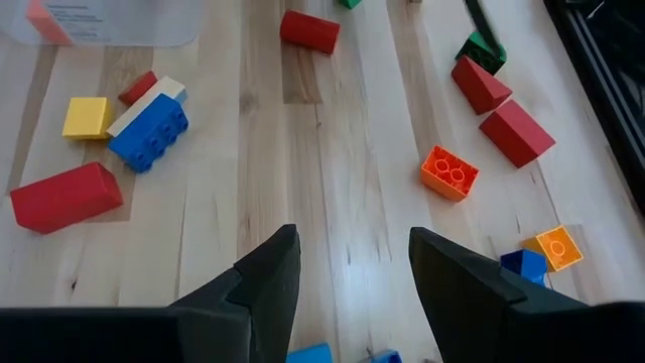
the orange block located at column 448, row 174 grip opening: 48 mm
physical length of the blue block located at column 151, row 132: 65 mm
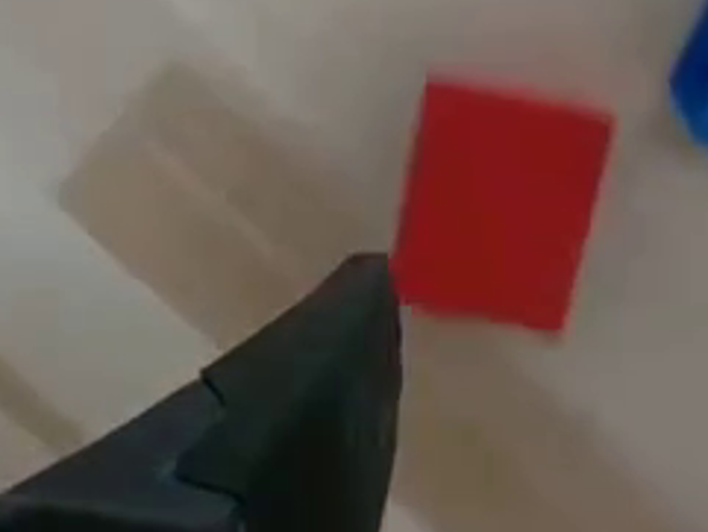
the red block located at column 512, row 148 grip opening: 29 mm
